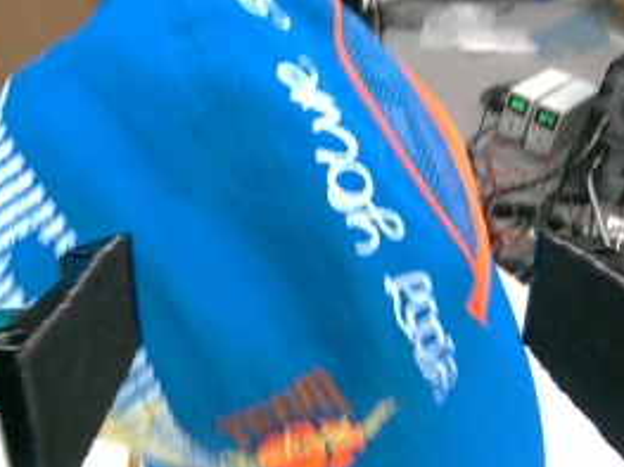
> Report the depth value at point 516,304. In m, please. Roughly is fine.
0.38
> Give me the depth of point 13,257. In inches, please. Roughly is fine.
5
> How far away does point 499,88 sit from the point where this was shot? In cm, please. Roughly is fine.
182
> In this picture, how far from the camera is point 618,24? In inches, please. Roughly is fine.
85
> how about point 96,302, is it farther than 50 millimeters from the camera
yes
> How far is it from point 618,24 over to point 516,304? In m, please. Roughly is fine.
2.27
